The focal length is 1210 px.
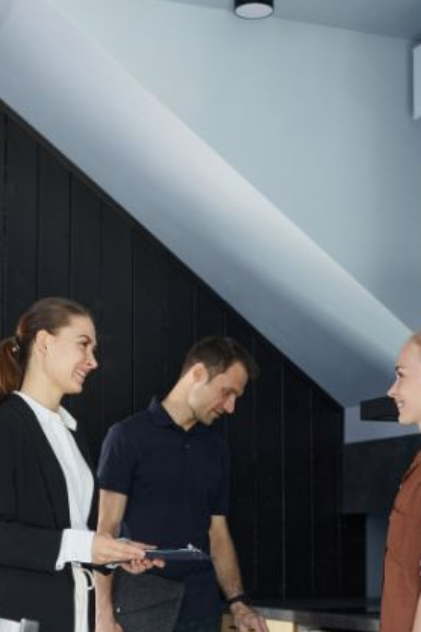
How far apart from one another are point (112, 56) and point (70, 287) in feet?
3.18

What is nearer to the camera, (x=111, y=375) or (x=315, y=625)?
(x=315, y=625)

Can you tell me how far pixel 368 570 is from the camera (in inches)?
178

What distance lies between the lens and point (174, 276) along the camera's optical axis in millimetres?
4483

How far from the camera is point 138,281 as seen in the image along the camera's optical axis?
443 cm

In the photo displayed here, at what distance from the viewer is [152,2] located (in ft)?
12.2

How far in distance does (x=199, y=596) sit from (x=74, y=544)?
3.55ft

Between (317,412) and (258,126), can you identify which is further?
(317,412)

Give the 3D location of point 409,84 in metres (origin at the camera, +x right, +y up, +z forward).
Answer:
(0.63, 0.73, 4.02)

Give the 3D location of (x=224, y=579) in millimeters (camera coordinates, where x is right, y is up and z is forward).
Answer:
(48, -852, 3878)

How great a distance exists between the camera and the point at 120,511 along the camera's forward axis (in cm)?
363

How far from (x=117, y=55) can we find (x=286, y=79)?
0.55 m

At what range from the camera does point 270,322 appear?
443cm

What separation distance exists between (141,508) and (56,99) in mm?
1370

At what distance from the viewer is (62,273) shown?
4.33 meters

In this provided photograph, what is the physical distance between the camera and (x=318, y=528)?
4.52 meters

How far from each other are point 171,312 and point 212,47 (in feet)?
3.45

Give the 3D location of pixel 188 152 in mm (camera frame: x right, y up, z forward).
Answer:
(-69, 496, 3807)

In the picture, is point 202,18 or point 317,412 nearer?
point 202,18

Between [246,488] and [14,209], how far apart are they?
4.27ft

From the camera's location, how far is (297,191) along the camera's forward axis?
12.4 feet
